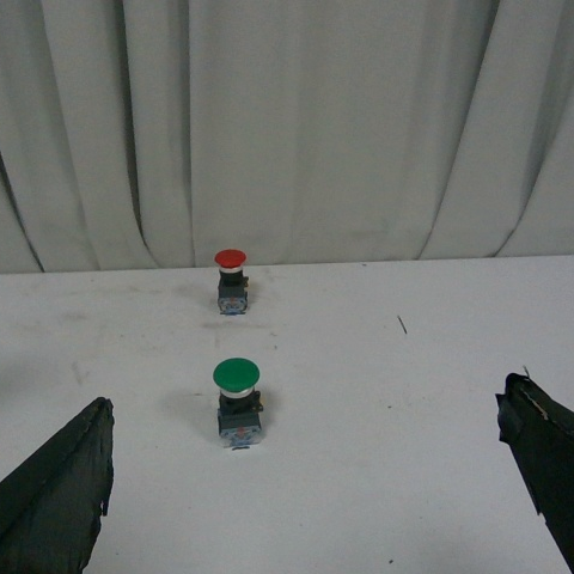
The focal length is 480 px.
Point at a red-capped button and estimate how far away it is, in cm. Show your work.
Pixel: (230, 257)
Endpoints: (214, 258), (245, 258)
Span in the image = 245 - 214 = 31 px
Physical span ≈ 3.7 cm
Distance from the camera = focal length * physical span / span in the image = 480 * 3.7 / 31 = 57.3 cm
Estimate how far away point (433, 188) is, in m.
0.64
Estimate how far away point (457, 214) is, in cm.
66.0
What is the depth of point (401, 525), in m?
0.35
